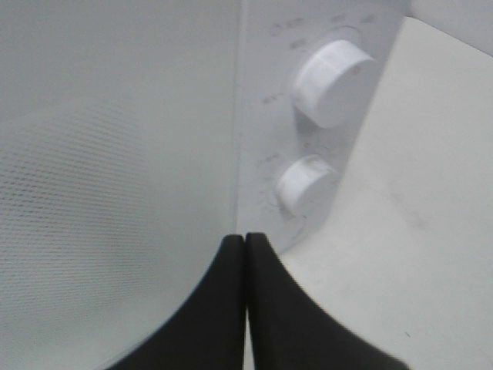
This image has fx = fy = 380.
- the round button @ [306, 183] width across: 4.1 centimeters
